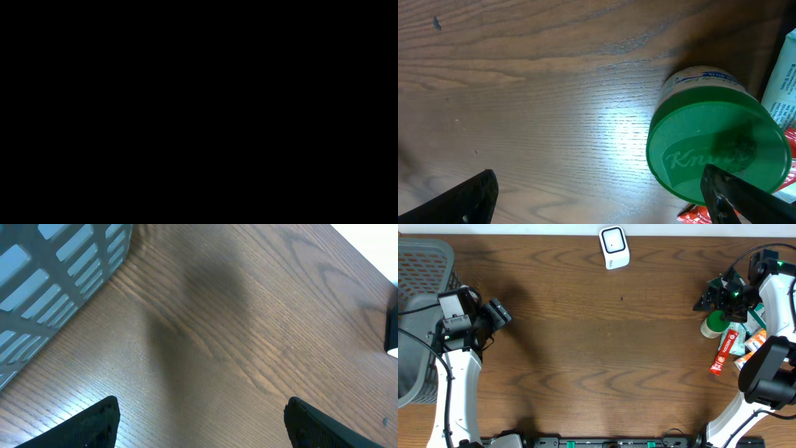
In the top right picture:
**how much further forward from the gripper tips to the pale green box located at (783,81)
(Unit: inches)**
2.3 inches in the pointing direction.

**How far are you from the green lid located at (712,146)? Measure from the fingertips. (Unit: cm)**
Around 6.3 centimetres to the green lid located at (712,146).

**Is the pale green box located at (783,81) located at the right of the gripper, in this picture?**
yes

